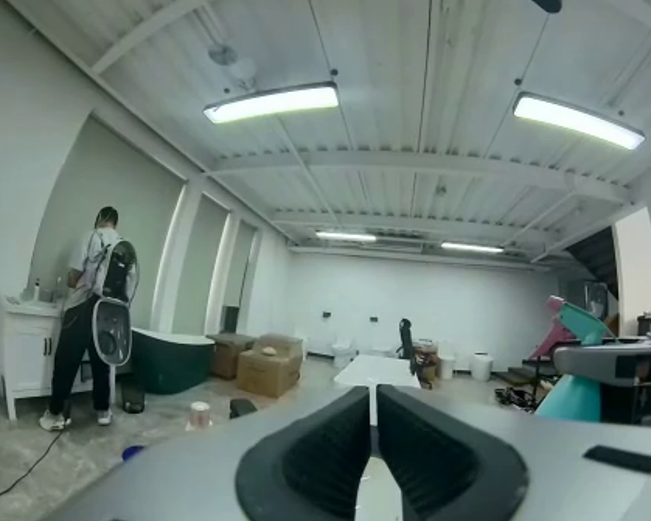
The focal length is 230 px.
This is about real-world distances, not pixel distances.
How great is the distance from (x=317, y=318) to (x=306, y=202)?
2457 millimetres

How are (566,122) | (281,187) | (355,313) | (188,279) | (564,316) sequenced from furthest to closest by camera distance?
1. (355,313)
2. (281,187)
3. (188,279)
4. (566,122)
5. (564,316)

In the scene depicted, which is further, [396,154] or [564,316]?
[396,154]

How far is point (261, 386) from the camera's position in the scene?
2.625 meters

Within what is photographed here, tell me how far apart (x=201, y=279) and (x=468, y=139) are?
12.610 ft

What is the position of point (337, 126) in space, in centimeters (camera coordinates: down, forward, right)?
(-131.1, 212.7, 9.0)

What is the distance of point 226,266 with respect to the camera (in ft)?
12.316

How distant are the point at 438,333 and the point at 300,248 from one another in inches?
135.84

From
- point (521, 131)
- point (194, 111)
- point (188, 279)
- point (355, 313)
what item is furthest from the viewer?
point (355, 313)

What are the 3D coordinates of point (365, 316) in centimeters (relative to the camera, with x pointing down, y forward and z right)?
(117.6, 475.6, 82.6)

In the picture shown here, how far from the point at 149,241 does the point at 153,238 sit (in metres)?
0.059

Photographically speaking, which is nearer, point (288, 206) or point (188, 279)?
point (188, 279)

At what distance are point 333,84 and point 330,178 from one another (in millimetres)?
1745

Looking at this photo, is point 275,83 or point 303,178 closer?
point 275,83

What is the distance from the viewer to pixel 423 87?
1.467 metres

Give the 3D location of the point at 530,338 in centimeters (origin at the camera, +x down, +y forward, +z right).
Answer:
(169.7, 370.7, 431.9)

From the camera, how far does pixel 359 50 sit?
1301 mm

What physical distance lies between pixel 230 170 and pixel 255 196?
3.430 ft

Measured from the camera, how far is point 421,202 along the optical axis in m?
3.259

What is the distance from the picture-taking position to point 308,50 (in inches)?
54.10

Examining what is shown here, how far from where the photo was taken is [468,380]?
3.656m

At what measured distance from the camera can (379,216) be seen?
12.898 feet

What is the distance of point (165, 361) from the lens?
2.114 meters
